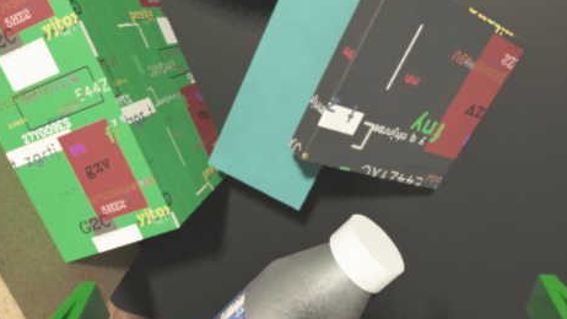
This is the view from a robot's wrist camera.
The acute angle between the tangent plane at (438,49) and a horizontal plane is 36°.
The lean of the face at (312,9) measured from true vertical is 90°.
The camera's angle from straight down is 22°.
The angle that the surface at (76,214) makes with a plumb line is 90°.
